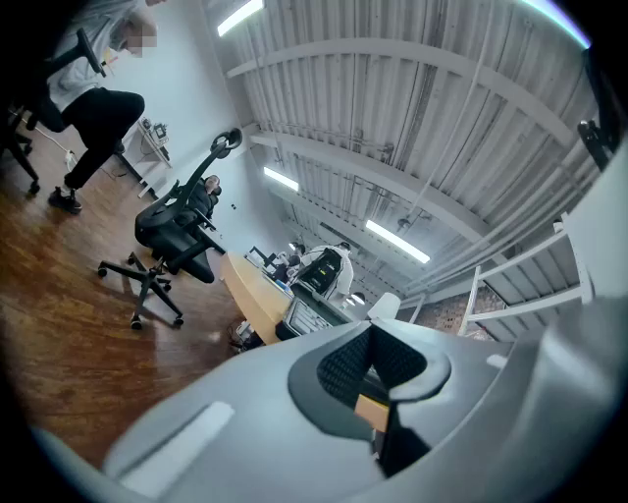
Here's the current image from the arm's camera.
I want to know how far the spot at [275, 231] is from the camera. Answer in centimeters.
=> 598.2 cm.
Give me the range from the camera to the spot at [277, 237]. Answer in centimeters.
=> 619.6 cm.
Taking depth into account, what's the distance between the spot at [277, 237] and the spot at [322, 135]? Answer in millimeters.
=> 4499 mm.
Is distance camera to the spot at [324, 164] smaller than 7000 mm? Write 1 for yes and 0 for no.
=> 1
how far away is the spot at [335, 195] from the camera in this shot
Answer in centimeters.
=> 353.4 cm.
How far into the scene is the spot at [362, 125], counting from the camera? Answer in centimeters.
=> 182.9 cm.
